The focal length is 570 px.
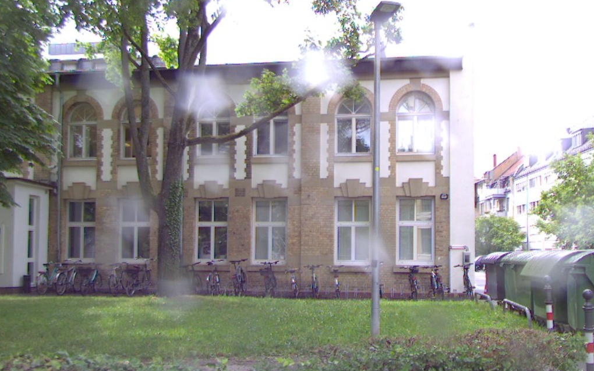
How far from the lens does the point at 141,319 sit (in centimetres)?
940

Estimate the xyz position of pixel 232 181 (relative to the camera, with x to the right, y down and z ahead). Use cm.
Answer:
(-228, -14, 2029)

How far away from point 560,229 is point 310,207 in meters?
19.8

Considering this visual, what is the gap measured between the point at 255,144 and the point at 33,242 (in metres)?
9.44

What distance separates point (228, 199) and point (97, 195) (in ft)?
16.1

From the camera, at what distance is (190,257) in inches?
797

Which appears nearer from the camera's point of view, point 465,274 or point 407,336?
point 407,336

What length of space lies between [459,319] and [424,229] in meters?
9.96

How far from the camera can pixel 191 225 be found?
804 inches

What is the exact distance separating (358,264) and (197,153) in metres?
6.92

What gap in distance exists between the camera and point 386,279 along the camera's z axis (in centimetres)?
1913

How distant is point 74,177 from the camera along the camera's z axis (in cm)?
2117

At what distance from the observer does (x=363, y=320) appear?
9.44 metres

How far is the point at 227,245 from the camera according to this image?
20.0 m

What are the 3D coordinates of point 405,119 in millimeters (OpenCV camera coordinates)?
(3803, -2208, 20368)

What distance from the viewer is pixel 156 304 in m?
12.0

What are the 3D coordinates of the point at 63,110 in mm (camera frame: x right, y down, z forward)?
(-8647, -2632, 21500)

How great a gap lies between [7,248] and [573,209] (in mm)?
26820

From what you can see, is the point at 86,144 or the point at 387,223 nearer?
the point at 387,223

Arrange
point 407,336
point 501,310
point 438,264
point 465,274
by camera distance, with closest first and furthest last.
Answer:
point 407,336 < point 501,310 < point 438,264 < point 465,274

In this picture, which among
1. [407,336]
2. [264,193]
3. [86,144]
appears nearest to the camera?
[407,336]

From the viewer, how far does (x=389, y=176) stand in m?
19.5
